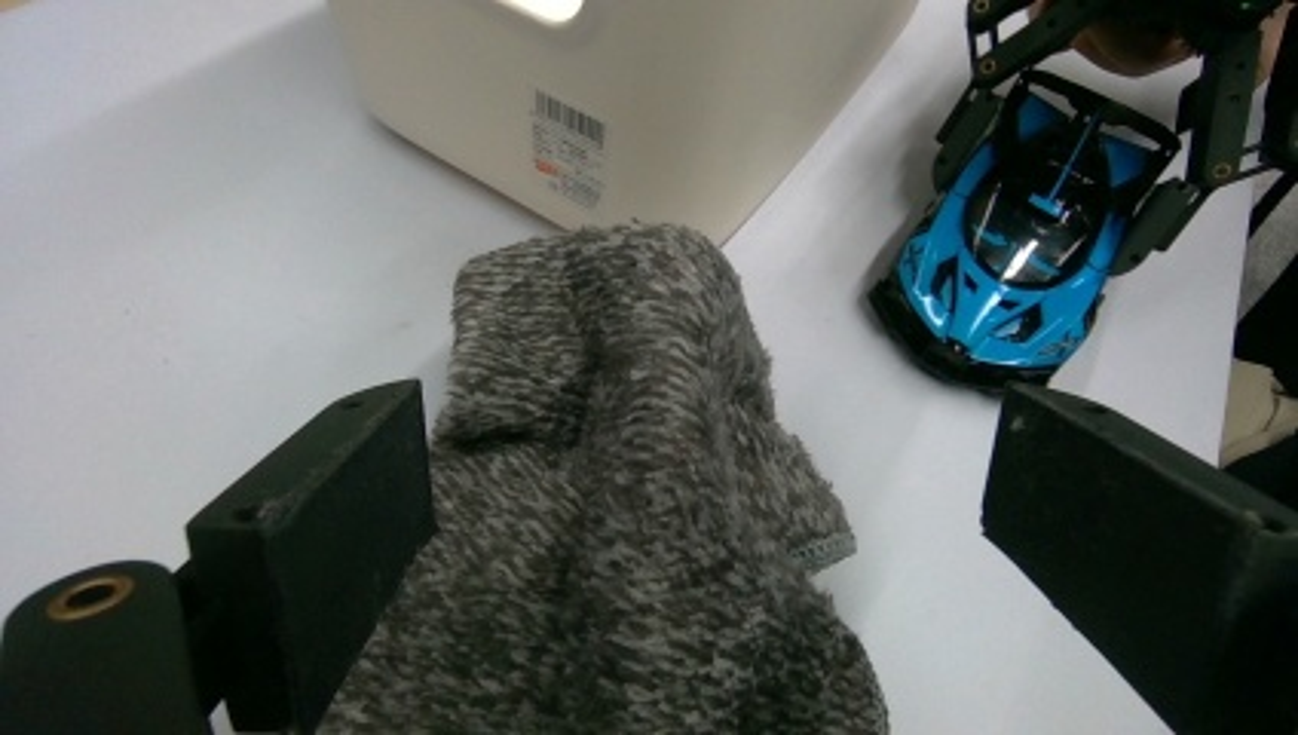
In reality, the car is 0.063 meters wide.
Between the grey knitted cloth and the white bin, the nearer to the camera turns out to be the grey knitted cloth.
Looking through the camera, the car is about 0.224 meters away.
